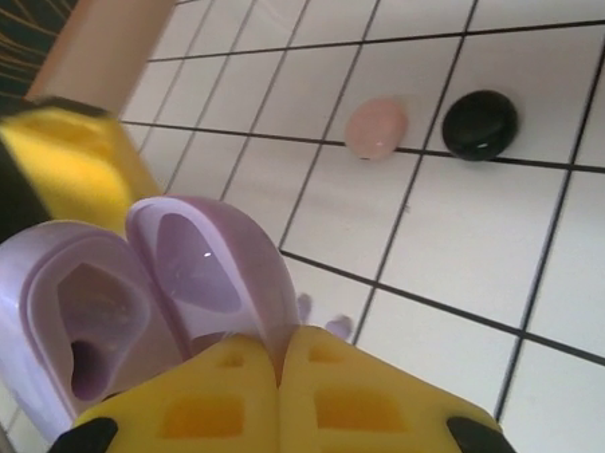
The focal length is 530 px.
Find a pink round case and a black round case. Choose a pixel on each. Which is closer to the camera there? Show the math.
Pink round case: pixel (376, 126), depth ≈ 39.6 cm
Black round case: pixel (479, 123), depth ≈ 33.5 cm
Comparison: 33.5 < 39.6
Closer to the camera: black round case
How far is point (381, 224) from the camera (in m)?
0.378
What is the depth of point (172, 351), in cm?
8.7
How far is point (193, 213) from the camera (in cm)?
7.4
